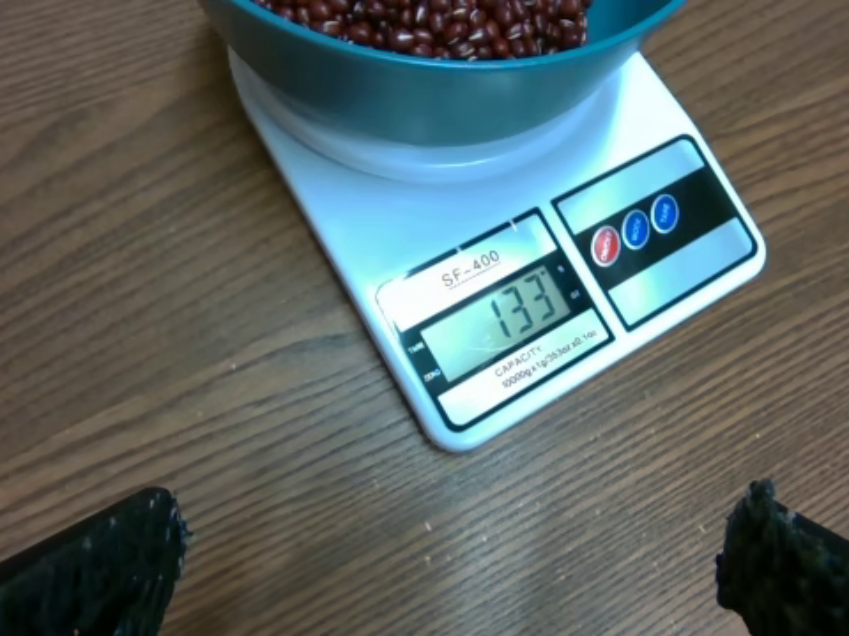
The distance separating the white scale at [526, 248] from the fingertips is 128mm.
The distance separating the blue bowl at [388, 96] from the fingertips is 102mm.
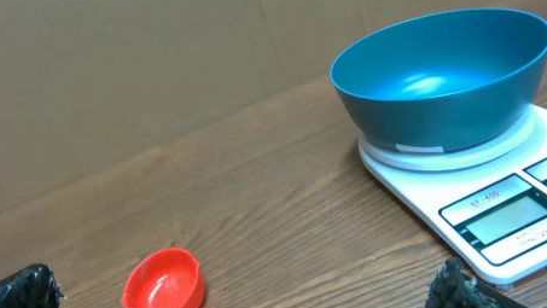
The distance separating the blue bowl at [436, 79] from the fingertips is 365mm.
The distance separating the red scoop from the fingertips is 253mm.
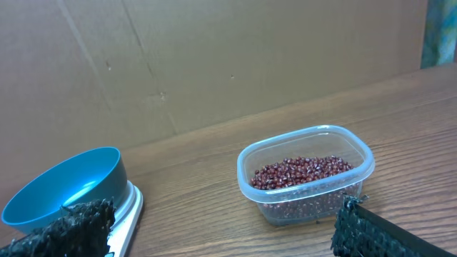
The distance separating the white scale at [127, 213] from the fingertips is 322mm.
The distance separating the blue bowl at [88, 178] from the fingertips is 425mm.
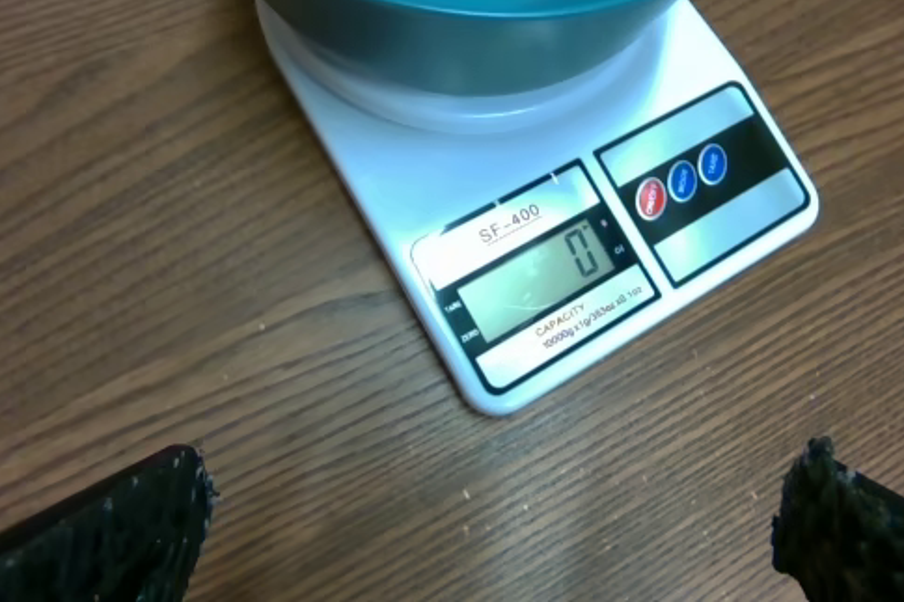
The distance separating the white scale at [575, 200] from the fingertips is 127mm.
